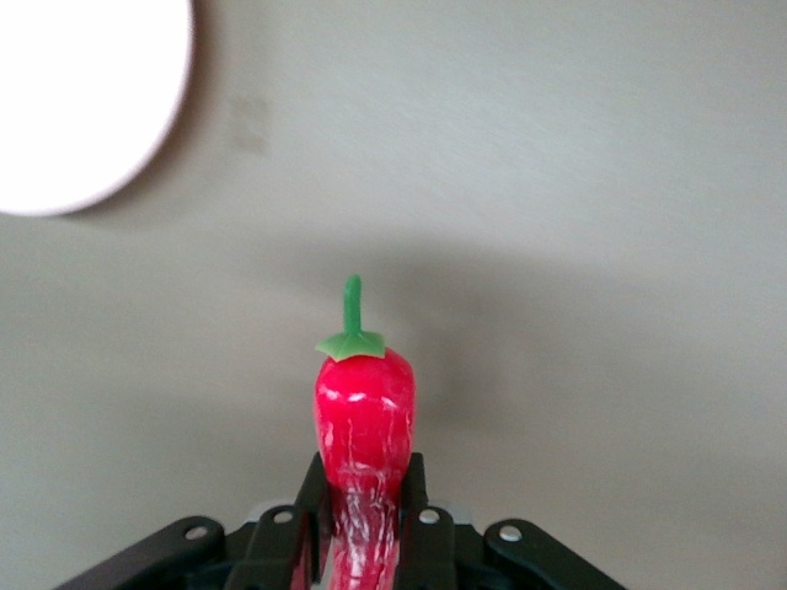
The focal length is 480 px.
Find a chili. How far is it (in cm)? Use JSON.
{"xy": [362, 412], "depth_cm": 13.2}
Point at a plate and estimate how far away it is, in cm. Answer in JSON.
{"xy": [73, 98], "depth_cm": 26.2}
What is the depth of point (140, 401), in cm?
30.0
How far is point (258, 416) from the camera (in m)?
0.29
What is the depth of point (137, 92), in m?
0.25
